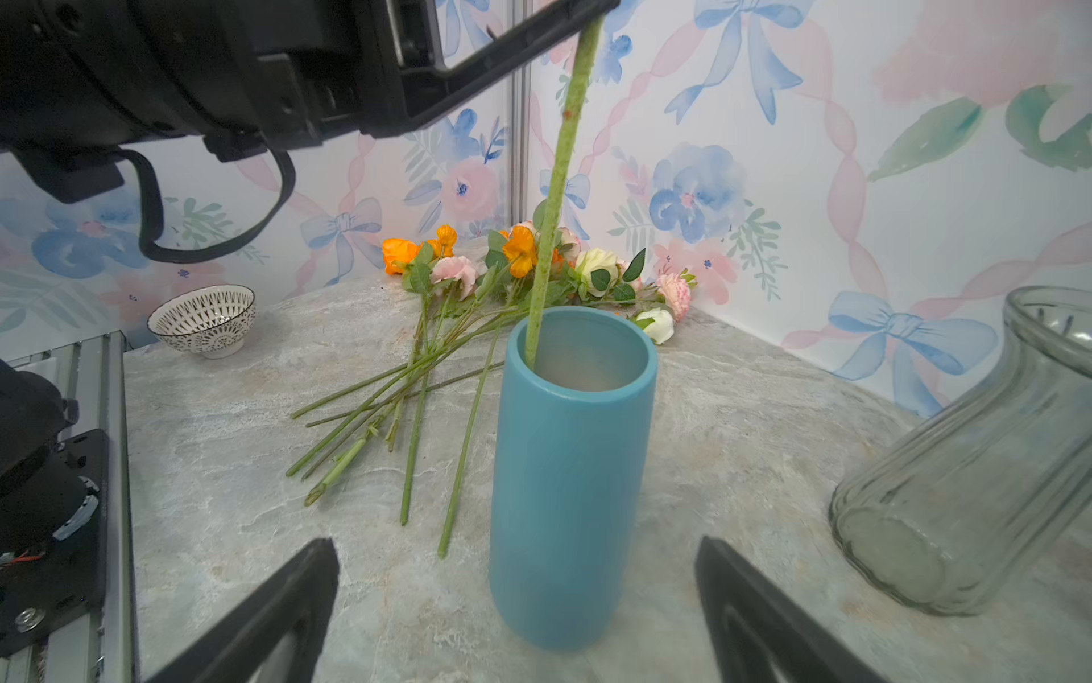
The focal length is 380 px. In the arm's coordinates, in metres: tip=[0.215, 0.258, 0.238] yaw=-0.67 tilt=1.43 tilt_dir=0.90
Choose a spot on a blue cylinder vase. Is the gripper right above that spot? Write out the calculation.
Blue cylinder vase: at (570, 472)
Going straight down, the gripper lands: below the picture
Gap right in the picture ≈ 0.028 m
Gap up in the picture ≈ 0.062 m
Picture right, in the arm's axes = (cos(yaw), sin(yaw)) = (cos(-0.67), sin(-0.67)) = (0.784, -0.621)
Picture up, in the arm's axes = (-sin(yaw), cos(yaw)) = (0.621, 0.784)
Move = gap right × picture right + gap up × picture up = 0.028 × (0.784, -0.621) + 0.062 × (0.621, 0.784) = (0.060, 0.031) m
New position = tip + move = (0.215, 0.258) + (0.060, 0.031) = (0.275, 0.289) m
Distance to move = √(0.060² + 0.031²) = 0.068 m
Lined up (within 0.02 m)? 0.068 ≥ 0.02, so no
